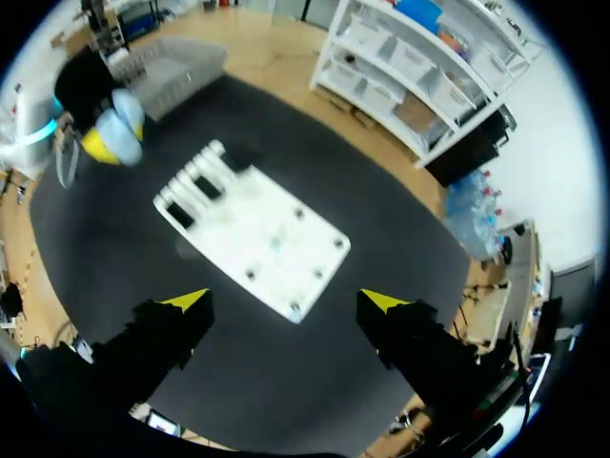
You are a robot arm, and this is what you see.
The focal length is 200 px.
Operator: Does the spot at 339,84 or the spot at 147,159 sit farther from the camera?
1. the spot at 339,84 2. the spot at 147,159
Robot: 1. the spot at 339,84
Operator: What depth does the camera see the spot at 408,93 at?
1. 113.3cm 2. 167.8cm
Robot: 1. 113.3cm
Operator: I want to know how far the spot at 242,345 is from the camera.
1. 40.7cm 2. 25.6cm
Robot: 2. 25.6cm
Operator: What's the camera depth reading for the spot at 299,228?
1. 132.0cm 2. 31.5cm 3. 15.4cm 4. 64.5cm
Robot: 2. 31.5cm
Operator: Depth reading at the spot at 204,370?
1. 23.0cm 2. 11.1cm
Robot: 1. 23.0cm
